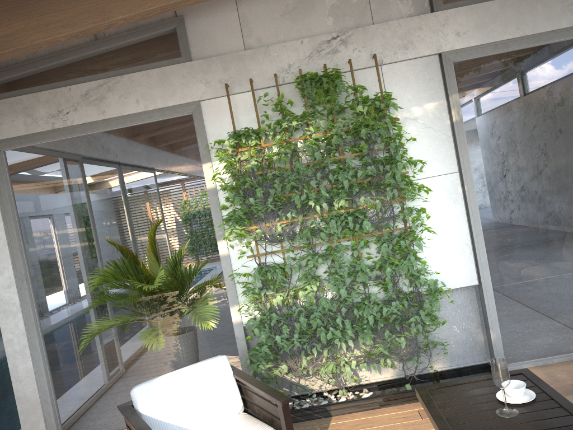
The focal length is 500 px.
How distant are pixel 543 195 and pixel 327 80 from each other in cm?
200

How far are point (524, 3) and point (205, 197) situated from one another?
9.85ft

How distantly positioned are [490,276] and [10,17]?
4.17 m

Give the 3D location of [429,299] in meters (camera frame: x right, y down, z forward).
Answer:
(1.20, 0.71, 4.17)

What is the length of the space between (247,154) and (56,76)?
5.85 feet

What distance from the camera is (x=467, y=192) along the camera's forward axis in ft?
13.2

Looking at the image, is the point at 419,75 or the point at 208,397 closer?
the point at 208,397

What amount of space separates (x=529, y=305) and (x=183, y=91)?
11.0 ft

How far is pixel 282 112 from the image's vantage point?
12.9 feet

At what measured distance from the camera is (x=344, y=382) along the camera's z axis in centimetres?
402

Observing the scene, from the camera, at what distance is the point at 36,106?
4.11 meters

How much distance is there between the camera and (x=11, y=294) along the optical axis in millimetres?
4185

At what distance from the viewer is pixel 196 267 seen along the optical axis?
4179 millimetres

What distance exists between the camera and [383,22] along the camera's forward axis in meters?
4.02

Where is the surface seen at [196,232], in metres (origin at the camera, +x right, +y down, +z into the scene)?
(-0.75, 0.14, 4.16)

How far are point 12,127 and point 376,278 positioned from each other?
3279 millimetres

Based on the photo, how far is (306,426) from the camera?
3763 millimetres

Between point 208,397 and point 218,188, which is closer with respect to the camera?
point 208,397

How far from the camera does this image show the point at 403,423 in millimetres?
3553

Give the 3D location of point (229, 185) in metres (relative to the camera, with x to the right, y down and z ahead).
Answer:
(-0.45, -0.24, 3.90)

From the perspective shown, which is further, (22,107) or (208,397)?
(22,107)
